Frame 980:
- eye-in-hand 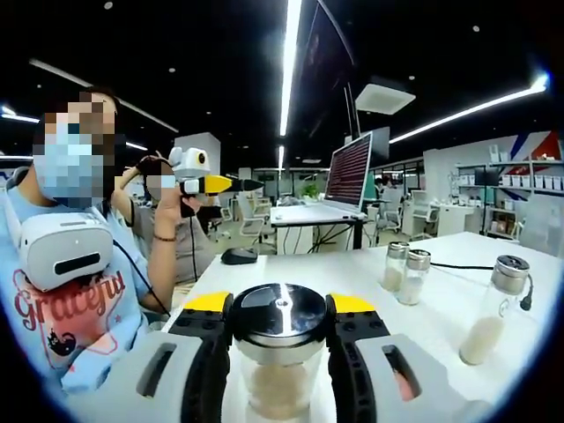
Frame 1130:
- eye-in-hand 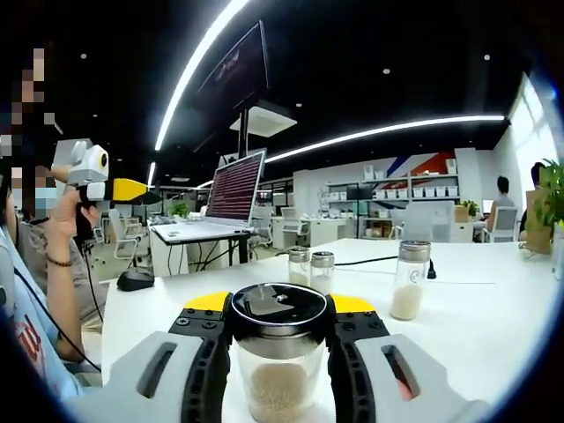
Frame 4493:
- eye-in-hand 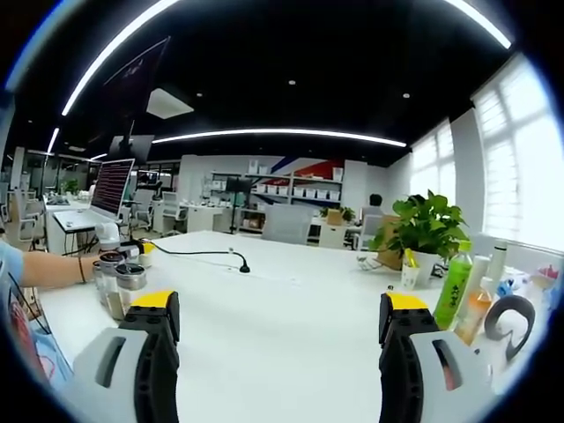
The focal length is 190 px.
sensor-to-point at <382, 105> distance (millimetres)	2272
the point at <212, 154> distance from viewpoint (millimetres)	5475
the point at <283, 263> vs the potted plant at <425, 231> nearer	potted plant at <425, 231>
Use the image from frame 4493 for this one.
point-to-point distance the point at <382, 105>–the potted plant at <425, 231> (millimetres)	2727
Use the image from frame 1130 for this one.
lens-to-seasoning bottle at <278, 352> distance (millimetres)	73
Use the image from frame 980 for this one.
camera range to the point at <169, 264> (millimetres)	348
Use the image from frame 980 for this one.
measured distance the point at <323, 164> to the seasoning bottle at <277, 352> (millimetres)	5396
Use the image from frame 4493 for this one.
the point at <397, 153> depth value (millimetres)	4000
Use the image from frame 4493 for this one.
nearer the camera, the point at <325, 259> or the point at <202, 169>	point at <325, 259>
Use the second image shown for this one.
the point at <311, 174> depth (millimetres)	5371
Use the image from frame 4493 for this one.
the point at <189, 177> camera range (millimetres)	5393
